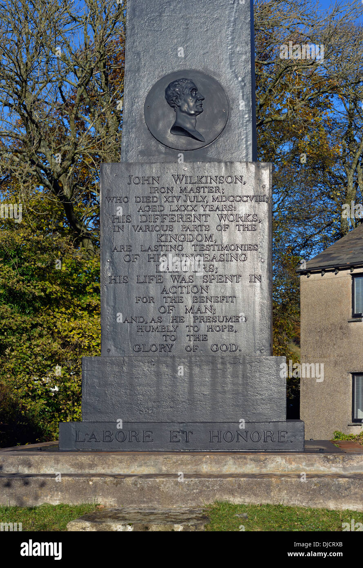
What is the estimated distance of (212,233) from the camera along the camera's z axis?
803 centimetres

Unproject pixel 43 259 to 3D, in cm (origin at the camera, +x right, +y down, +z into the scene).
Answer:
(-411, -72, 1933)

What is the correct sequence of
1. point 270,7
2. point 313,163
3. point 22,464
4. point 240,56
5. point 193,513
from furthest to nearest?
point 313,163 → point 270,7 → point 240,56 → point 22,464 → point 193,513

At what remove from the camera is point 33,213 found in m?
21.4

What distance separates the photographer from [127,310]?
7.98 meters

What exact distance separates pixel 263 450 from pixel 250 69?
4.82 m

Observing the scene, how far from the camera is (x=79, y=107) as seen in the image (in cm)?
2345

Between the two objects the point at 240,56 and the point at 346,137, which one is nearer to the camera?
the point at 240,56

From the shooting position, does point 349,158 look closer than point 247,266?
No

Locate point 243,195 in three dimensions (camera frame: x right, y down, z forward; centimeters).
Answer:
(76, -110, 808)

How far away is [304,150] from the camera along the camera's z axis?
26516 millimetres

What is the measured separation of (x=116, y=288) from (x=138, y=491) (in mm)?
2548

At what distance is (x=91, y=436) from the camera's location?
7570 millimetres

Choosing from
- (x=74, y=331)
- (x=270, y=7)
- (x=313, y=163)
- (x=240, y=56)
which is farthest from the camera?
(x=313, y=163)

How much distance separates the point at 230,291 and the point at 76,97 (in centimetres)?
1476

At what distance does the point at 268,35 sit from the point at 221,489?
67.4 feet

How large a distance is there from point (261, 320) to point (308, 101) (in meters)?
19.2

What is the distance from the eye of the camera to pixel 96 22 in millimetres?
20734

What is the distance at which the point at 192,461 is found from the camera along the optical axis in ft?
22.7

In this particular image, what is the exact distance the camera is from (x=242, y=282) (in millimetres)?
7953

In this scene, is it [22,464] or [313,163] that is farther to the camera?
[313,163]

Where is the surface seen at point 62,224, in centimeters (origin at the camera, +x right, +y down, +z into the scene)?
(-401, -199, 2200)

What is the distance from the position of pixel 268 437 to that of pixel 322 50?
17990 millimetres
